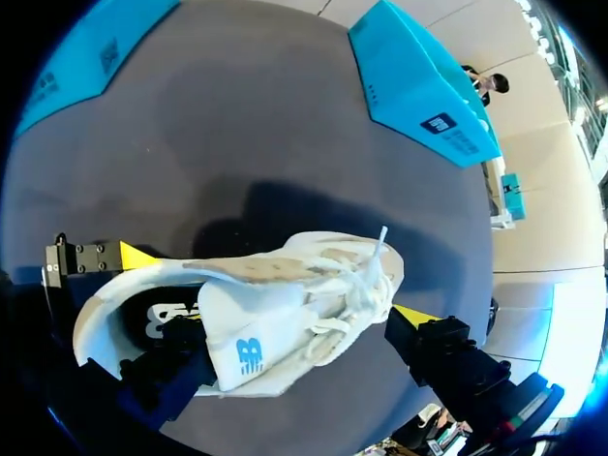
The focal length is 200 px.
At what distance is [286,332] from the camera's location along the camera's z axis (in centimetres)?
9.5

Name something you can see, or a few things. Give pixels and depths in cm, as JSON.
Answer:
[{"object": "shoe", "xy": [284, 307], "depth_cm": 9.5}, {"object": "white tongue", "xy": [247, 349], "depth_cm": 7.6}]

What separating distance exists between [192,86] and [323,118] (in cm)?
17.7

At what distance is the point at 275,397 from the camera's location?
0.176 m

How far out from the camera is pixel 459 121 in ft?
0.772

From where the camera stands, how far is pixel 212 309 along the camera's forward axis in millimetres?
73

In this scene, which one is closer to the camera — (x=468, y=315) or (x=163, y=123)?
(x=163, y=123)

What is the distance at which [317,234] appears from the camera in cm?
20.5

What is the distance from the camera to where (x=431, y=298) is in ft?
1.002

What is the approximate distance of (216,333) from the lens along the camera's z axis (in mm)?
69

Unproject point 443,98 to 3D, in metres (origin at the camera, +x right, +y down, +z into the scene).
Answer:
(0.194, -0.188, 0.194)

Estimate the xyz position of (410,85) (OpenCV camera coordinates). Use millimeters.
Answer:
(142, -199, 202)

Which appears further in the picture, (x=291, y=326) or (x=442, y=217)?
(x=442, y=217)

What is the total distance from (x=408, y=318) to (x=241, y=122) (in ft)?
0.757

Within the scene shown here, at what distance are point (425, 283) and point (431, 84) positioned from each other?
31.3cm

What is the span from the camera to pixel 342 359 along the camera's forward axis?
0.218 metres

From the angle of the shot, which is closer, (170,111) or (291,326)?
(291,326)

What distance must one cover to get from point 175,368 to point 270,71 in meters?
0.314
